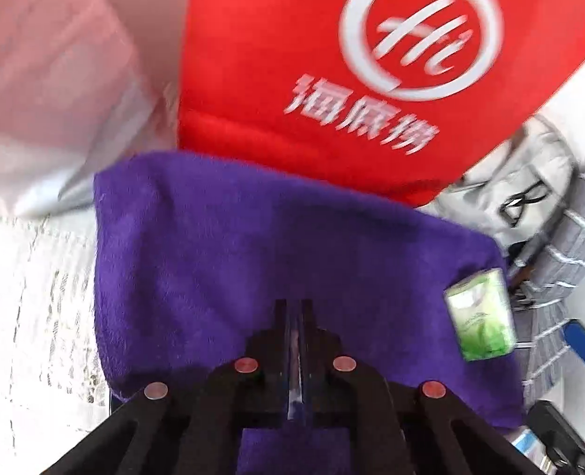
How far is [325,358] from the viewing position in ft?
0.271

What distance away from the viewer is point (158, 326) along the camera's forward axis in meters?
0.141

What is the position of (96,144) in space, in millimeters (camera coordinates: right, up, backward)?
(-116, 54, -134)

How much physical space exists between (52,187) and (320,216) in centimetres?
18.0

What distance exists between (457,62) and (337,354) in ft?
0.500

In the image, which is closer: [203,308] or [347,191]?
[203,308]

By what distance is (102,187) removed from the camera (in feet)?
0.441

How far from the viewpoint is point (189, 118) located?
167 mm

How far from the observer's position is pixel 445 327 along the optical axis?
0.227 metres

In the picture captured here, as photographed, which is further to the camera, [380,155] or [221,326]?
[380,155]

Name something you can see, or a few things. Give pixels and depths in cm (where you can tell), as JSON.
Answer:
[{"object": "green tissue pack", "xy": [479, 314], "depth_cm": 20.7}, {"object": "white plastic bag", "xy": [16, 88]}, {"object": "red paper bag", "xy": [344, 40], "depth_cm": 11.3}, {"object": "purple towel", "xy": [287, 264], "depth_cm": 19.4}]

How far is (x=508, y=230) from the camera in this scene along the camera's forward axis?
0.816ft

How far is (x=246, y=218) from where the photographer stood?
0.186m

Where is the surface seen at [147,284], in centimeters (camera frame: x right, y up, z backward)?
(-7.8, -2.5, -14.0)

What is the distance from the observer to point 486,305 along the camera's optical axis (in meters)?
0.200

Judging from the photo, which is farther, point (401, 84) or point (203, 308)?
point (203, 308)

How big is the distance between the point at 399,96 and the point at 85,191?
196 mm

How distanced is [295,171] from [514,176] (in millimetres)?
220
